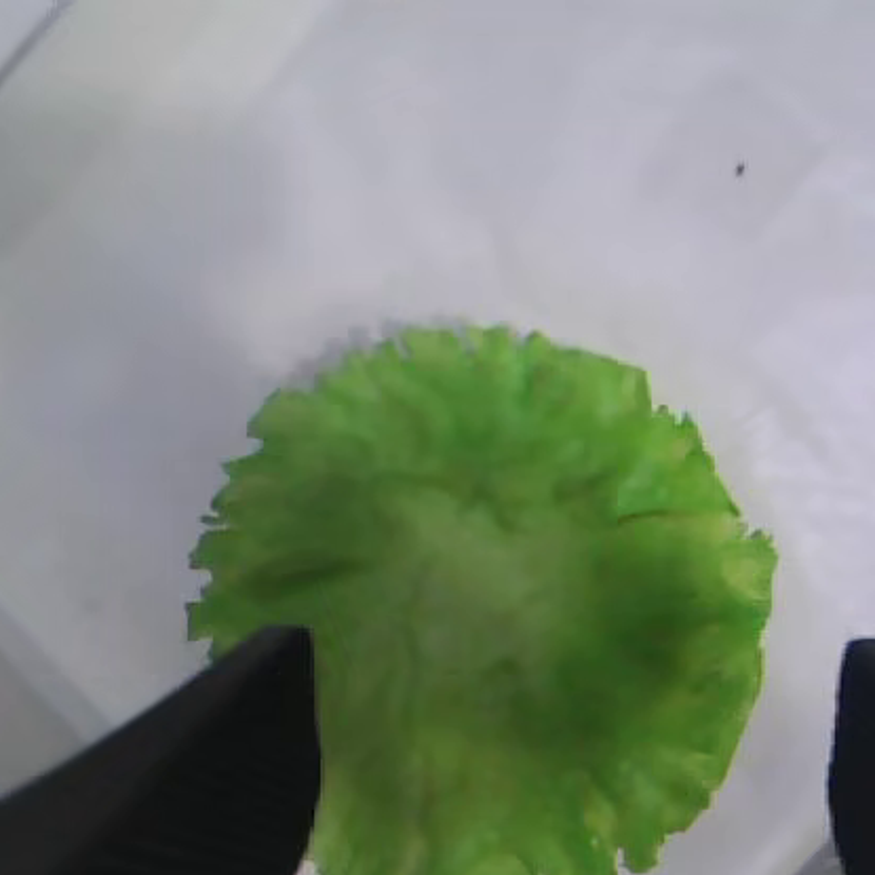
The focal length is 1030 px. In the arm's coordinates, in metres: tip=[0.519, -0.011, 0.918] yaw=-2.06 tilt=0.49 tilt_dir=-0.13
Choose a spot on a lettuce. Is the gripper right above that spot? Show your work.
Lettuce: pixel (526, 574)
Spot straight below the gripper: (657, 635)
Offset right in the image ≈ -0.026 m
Offset up in the image ≈ 0.011 m
Image right, in the arm's axes = (cos(yaw), sin(yaw)) = (cos(-2.06), sin(-2.06)) = (-0.470, -0.883)
Image up, in the arm's axes = (-sin(yaw), cos(yaw)) = (0.883, -0.470)
Move = offset right × image right + offset up × image up = -0.026 × (-0.470, -0.883) + 0.011 × (0.883, -0.470) = (0.022, 0.018) m
Target = tip + move = (0.519, -0.011) + (0.022, 0.018) = (0.541, 0.007) m
Distance to move = √(0.022² + 0.018²) = 0.028 m
Lined up (within 0.02 m)? 0.028 ≥ 0.02, so no
